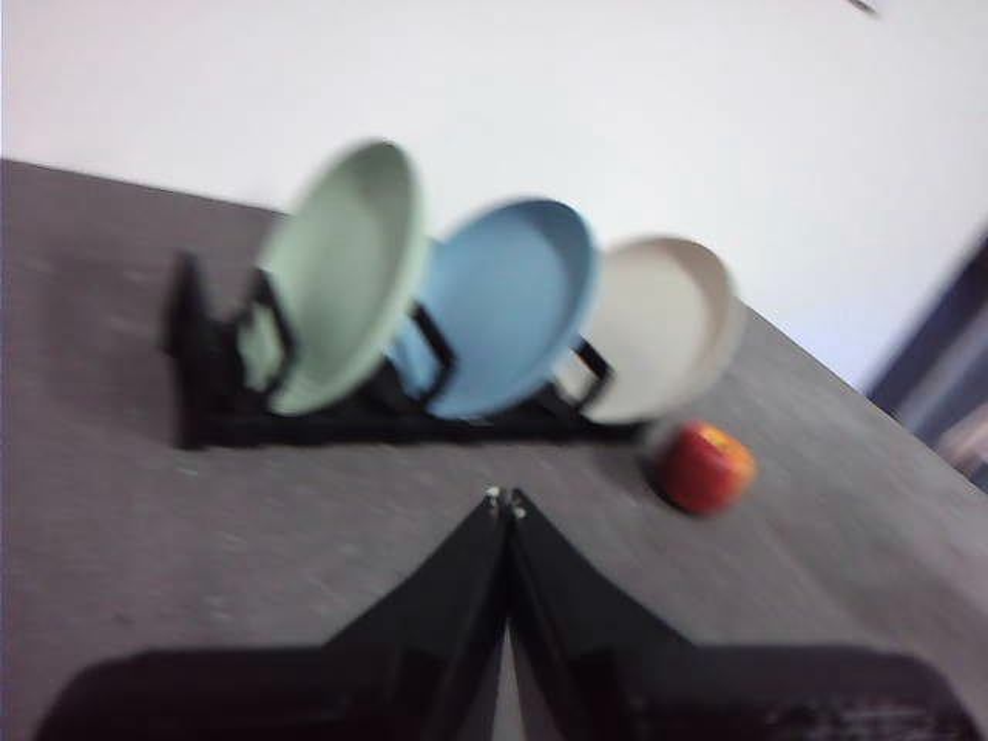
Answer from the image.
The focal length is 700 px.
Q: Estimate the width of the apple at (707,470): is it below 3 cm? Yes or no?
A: no
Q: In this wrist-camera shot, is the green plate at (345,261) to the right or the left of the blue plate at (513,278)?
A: left
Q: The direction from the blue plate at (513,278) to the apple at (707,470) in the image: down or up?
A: down
